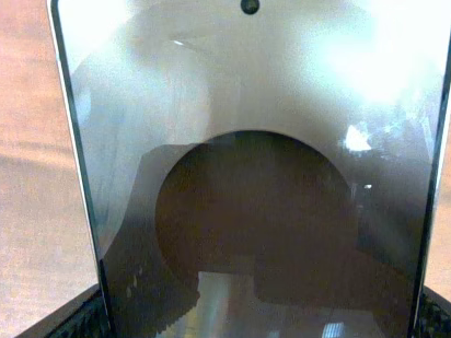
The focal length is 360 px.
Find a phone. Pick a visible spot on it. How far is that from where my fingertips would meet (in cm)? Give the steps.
Where the fingertips would meet: pixel (265, 305), depth ≈ 9.5 cm
Phone: pixel (259, 92), depth ≈ 7.0 cm
Ahead = object depth - fingertip depth = 7.0 - 9.5 = -2.5 cm
Right of the fingertips ≈ -0.1 cm
Down from the fingertips ≈ -5.1 cm
Distance = √(ahead² + right² + down²) = √((-2.5)² + (-0.1)² + (-5.1)²) = 5.7 cm
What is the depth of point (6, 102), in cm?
22.8
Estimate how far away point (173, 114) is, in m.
0.07
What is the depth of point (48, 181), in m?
0.23
